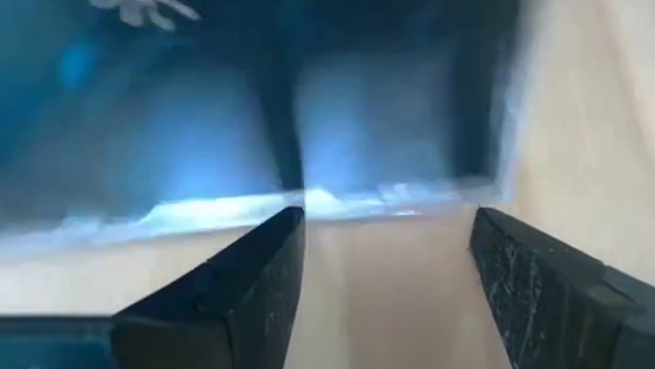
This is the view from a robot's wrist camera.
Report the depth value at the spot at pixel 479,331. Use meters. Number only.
0.101
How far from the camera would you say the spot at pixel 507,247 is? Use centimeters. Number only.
8.7
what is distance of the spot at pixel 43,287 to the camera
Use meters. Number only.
0.121
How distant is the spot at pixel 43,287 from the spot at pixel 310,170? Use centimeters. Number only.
7.7
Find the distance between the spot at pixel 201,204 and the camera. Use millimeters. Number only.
120
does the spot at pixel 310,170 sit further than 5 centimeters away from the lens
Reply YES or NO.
YES
